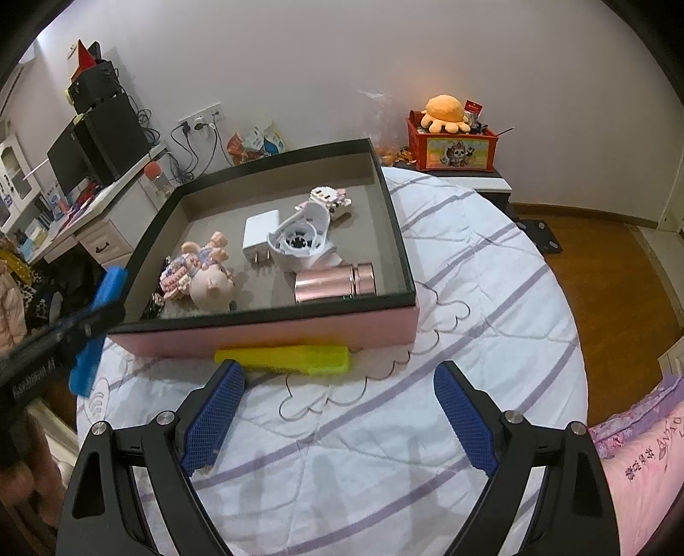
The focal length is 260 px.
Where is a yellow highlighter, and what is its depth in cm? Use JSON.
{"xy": [284, 358], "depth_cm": 17.4}
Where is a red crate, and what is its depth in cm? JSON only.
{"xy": [452, 143], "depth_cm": 77.4}
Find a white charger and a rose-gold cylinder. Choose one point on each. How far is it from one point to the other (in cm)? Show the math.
White charger: pixel (259, 239), depth ~ 24.2 cm
Rose-gold cylinder: pixel (334, 284), depth ~ 16.6 cm
Offset across the image ~ 8.6 cm
Depth offset = 24.2 - 16.6 = 7.6 cm
Total distance = sqrt(offset across the image**2 + depth offset**2) = sqrt(8.6**2 + 7.6**2) = 11.5 cm
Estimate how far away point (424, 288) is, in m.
0.207
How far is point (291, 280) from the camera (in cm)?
23.4
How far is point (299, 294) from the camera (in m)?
0.168
